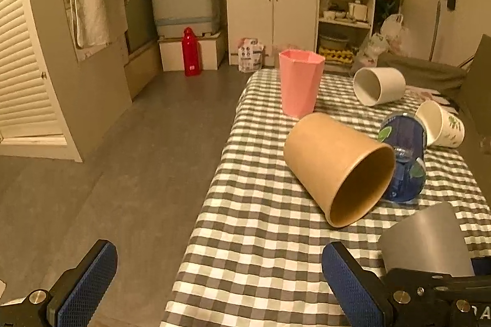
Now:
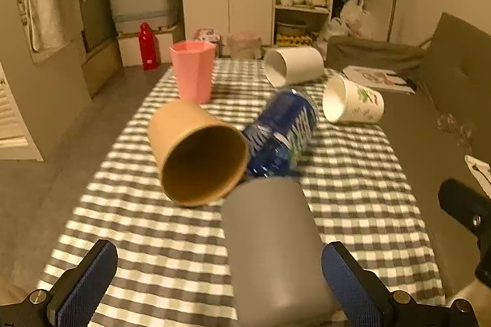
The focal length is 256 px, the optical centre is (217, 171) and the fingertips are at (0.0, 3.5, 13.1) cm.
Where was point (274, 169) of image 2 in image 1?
[394, 189]
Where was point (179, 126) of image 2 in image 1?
[342, 144]
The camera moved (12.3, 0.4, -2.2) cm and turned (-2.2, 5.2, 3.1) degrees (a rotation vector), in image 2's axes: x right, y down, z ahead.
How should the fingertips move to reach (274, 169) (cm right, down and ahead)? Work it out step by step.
Same point in image 1: (394, 189)
Lens distortion: too large to triangulate
Estimated depth ≈ 26.2 cm
Right of the camera ≈ 6.0 cm
Down from the camera ≈ -0.2 cm
From the fingertips = (right, down, depth) − fingertips = (6.0, -0.2, 26.2) − (0.0, 3.5, 13.1) = (6.0, -3.7, 13.1) cm
Between the fingers? no
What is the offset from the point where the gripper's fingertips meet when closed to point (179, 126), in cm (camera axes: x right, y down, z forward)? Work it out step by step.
Same point in image 1: (342, 144)
Lens distortion: too large to triangulate
Estimated depth ≈ 22.0 cm
Right of the camera = (x − centre x) × depth / focal length = (179 − 217) × 22.0 / 256 = -3.3 cm
Down from the camera = (y − centre y) × depth / focal length = (126 − 171) × 22.0 / 256 = -3.9 cm
From the fingertips = (right, down, depth) − fingertips = (-3.3, -3.9, 22.0) − (0.0, 3.5, 13.1) = (-3.3, -7.4, 8.9) cm
Between the fingers? no
